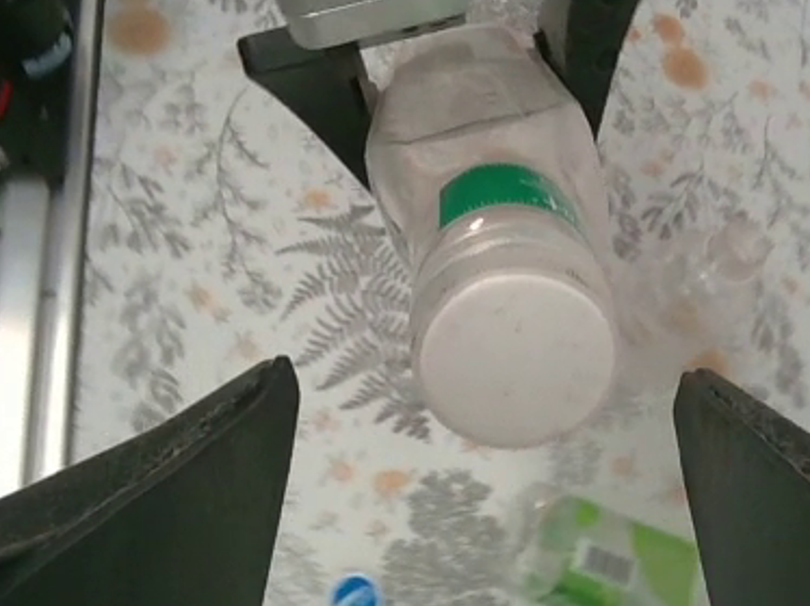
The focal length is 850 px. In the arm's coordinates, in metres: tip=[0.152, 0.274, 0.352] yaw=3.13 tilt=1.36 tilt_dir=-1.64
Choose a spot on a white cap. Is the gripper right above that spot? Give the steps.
White cap: at (512, 317)
Spot straight below the gripper: (469, 404)
Error right in the picture: about 0.005 m
Error up in the picture: about 0.013 m
Picture right, in the arm's axes = (cos(yaw), sin(yaw)) = (cos(3.13), sin(3.13)) = (-1.000, 0.012)
Picture up, in the arm's axes = (-sin(yaw), cos(yaw)) = (-0.012, -1.000)
Move = error right * picture right + error up * picture up = 0.005 * (-1.000, 0.012) + 0.013 * (-0.012, -1.000) = (-0.005, -0.013) m
Goal = tip + move = (0.152, 0.274) + (-0.005, -0.013) = (0.147, 0.261) m
Distance to move = sqrt((-0.005)^2 + (-0.013)^2) = 0.014 m
Lined up (within 0.02 m)? 0.014 < 0.02, so yes
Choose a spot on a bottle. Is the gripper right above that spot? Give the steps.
Bottle: at (486, 182)
Spot straight below the gripper: (469, 404)
Error right in the picture: about 0.004 m
Error up in the picture: about 0.054 m
Picture right, in the arm's axes = (cos(yaw), sin(yaw)) = (cos(3.13), sin(3.13)) = (-1.000, 0.012)
Picture up, in the arm's axes = (-sin(yaw), cos(yaw)) = (-0.012, -1.000)
Move = error right * picture right + error up * picture up = 0.004 * (-1.000, 0.012) + 0.054 * (-0.012, -1.000) = (-0.005, -0.054) m
Goal = tip + move = (0.152, 0.274) + (-0.005, -0.054) = (0.147, 0.220) m
Distance to move = sqrt((-0.005)^2 + (-0.054)^2) = 0.054 m
Lined up (within 0.02 m)? 0.054 >= 0.02, so no
